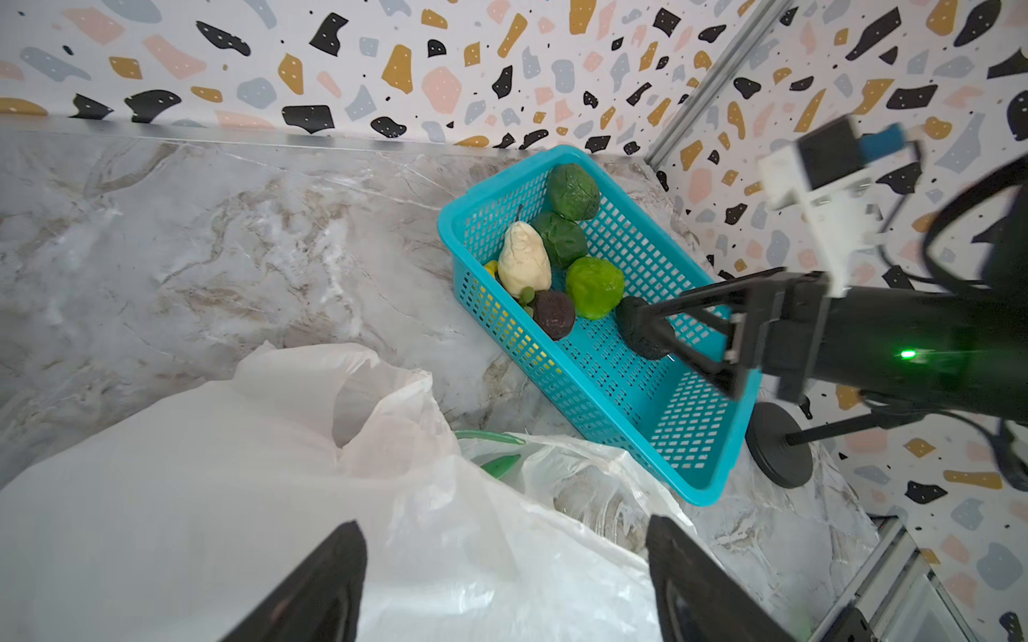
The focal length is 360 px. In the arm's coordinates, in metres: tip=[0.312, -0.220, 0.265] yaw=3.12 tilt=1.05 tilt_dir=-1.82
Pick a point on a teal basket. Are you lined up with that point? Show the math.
Teal basket: pixel (644, 406)
Where the gripper would land if it went straight down: (390, 564)
Error right in the picture ≈ 0.289 m
Error up in the picture ≈ 0.160 m
Picture right, in the arm's axes = (cos(yaw), sin(yaw)) = (cos(3.12), sin(3.12)) = (-1.000, 0.022)
Picture up, in the arm's axes = (-sin(yaw), cos(yaw)) = (-0.022, -1.000)
Move = error right · picture right + error up · picture up = 0.289 · (-1.000, 0.022) + 0.160 · (-0.022, -1.000) = (-0.293, -0.154) m
New position = tip + move = (0.312, -0.220) + (-0.293, -0.154) = (0.019, -0.374) m
Distance to move = √((-0.293)² + (-0.154)²) = 0.331 m
Lined up (within 0.02 m)? 0.331 ≥ 0.02, so no
